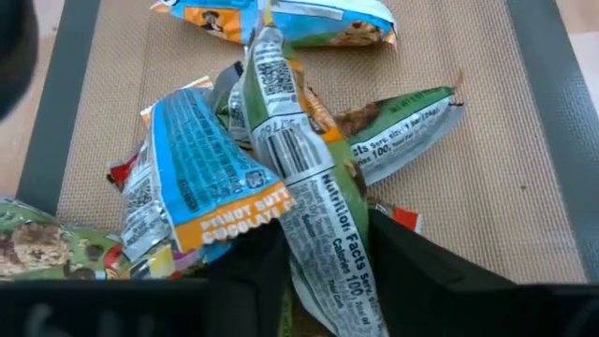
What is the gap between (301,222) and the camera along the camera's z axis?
0.085m

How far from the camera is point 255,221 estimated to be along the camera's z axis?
7.0 centimetres

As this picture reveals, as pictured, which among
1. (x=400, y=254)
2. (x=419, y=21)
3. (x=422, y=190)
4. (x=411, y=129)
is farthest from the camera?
(x=419, y=21)

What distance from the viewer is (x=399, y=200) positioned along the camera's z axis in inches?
5.62

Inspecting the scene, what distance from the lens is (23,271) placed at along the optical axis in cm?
13.3

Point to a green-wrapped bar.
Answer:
(314, 202)

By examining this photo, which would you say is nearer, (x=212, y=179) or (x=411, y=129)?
(x=212, y=179)

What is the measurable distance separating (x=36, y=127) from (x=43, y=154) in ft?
0.061

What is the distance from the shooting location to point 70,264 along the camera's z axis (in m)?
0.128

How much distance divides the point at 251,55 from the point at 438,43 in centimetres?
11.9

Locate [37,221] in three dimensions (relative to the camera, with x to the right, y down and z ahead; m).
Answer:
(-0.119, 0.023, 0.135)

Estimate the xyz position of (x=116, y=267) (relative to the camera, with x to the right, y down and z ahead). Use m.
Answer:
(-0.075, 0.039, 0.121)

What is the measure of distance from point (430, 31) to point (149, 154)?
16.0 centimetres

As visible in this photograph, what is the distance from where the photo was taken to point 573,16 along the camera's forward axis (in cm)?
16.5

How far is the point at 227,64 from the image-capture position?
17.4 centimetres

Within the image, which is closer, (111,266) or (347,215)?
(347,215)

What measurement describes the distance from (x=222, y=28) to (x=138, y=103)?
6.3cm

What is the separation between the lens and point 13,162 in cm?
16.6
